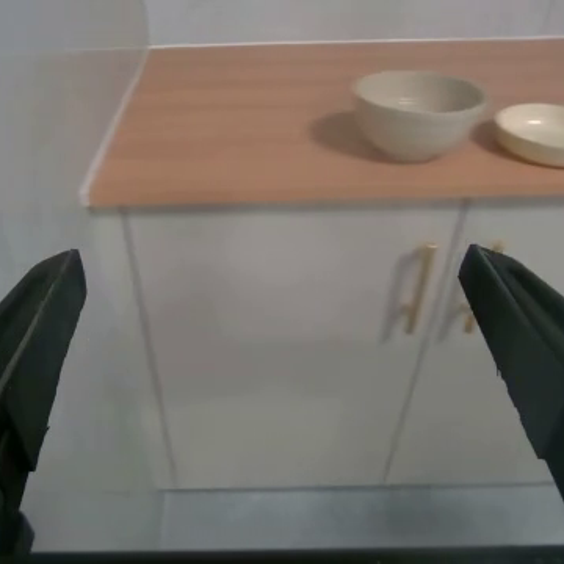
Tell me the width of the cream bowl in the real world. (in centimeters) Tell me briefly.

Somewhere near 12.9 centimeters.

distance camera the cream bowl
(in centimeters) Answer in a sentence.

That's 50.8 centimeters.

how far is it the shallow cream dish to the cream bowl
(in centimeters) Tell me briefly.

Roughly 25.0 centimeters in a straight line.

From the camera, how far is the shallow cream dish in centimeters? Tell me briefly.

Roughly 62.5 centimeters from the viewpoint.

